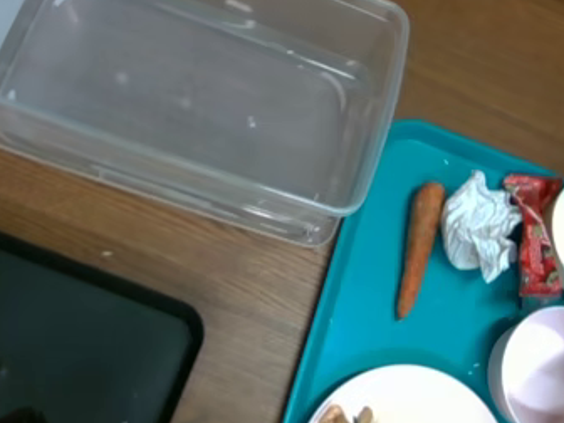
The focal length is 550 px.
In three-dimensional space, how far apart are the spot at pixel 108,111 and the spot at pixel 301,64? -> approx. 17.9 centimetres
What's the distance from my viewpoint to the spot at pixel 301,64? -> approx. 52.1 centimetres
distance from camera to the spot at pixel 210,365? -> approx. 44.0 centimetres
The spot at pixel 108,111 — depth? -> approx. 48.1 centimetres
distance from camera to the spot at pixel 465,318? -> approx. 48.1 centimetres
